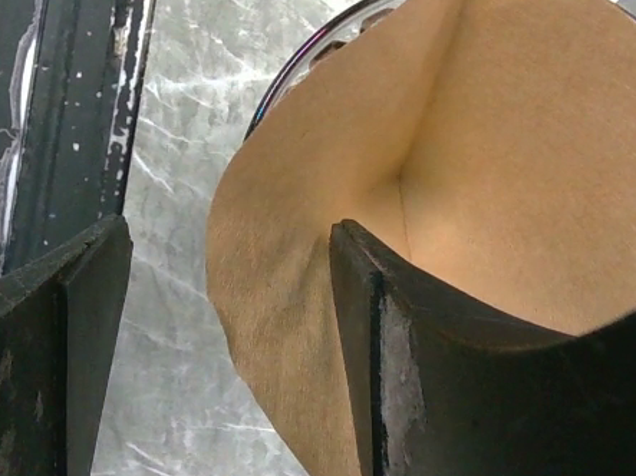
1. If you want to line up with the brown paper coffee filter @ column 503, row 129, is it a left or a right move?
It's right for the brown paper coffee filter @ column 503, row 129.
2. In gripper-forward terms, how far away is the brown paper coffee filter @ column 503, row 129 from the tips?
Approximately 13 mm.
